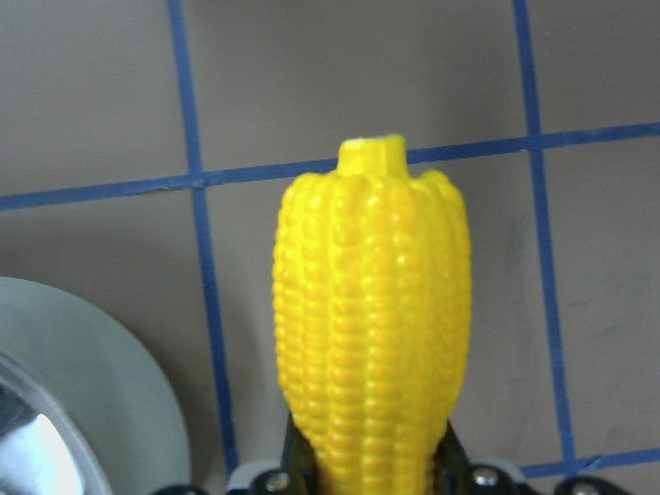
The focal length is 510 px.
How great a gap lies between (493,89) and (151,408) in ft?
1.011

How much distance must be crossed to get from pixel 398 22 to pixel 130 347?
0.281m

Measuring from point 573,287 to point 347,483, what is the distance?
12.03 inches

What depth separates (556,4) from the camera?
14.22 inches

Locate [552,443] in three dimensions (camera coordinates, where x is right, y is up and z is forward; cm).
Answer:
(16.3, -14.4, 37.6)

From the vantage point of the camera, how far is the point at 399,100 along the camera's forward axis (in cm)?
36.1

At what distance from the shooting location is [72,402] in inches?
9.09

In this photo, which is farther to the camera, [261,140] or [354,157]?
[261,140]

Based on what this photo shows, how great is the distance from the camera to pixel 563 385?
1.228 ft

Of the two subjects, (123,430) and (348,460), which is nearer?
(348,460)

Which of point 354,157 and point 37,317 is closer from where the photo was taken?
point 354,157

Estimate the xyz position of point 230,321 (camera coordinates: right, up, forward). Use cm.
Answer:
(-7.0, -5.3, 36.5)

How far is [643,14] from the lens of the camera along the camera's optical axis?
36.3cm

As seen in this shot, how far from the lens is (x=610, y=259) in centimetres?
37.1

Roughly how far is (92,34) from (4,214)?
0.455 feet

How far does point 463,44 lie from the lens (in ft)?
1.183

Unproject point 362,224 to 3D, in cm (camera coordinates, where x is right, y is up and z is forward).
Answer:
(0.7, 0.5, 11.2)

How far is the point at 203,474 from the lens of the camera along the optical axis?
37.0 cm

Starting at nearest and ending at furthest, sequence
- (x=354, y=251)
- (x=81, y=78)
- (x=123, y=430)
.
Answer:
(x=354, y=251), (x=123, y=430), (x=81, y=78)

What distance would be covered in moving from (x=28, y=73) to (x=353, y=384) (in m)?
0.355

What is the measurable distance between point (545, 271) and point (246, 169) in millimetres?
225

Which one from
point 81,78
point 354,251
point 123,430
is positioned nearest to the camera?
point 354,251

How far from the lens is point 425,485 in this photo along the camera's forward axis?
123mm
